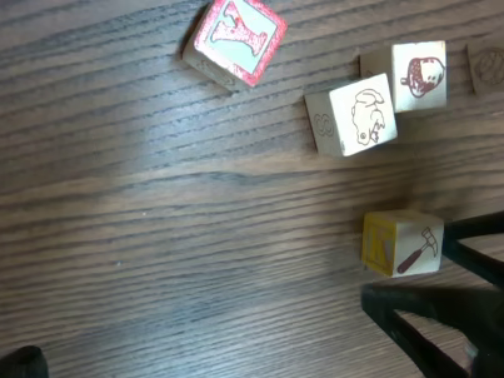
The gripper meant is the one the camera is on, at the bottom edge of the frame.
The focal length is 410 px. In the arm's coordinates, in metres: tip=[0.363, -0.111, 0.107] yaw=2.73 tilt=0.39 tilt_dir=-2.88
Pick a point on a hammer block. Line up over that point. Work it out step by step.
Hammer block: at (404, 232)
Going straight down, the gripper lands at: (181, 245)
Gap right in the image ≈ 0.108 m
Gap up in the image ≈ 0.007 m
Image right, in the arm's axes = (cos(yaw), sin(yaw)) = (cos(2.73), sin(2.73)) = (-0.916, 0.400)
Image up, in the arm's axes = (-sin(yaw), cos(yaw)) = (-0.400, -0.916)
Move = gap right × image right + gap up × image up = 0.108 × (-0.916, 0.400) + 0.007 × (-0.400, -0.916) = (-0.102, 0.037) m
New position = tip + move = (0.363, -0.111) + (-0.102, 0.037) = (0.261, -0.074) m
Distance to move = √((-0.102)² + 0.037²) = 0.109 m
Lined up before the move (within 0.02 m)? 0.109 ≥ 0.02, so no
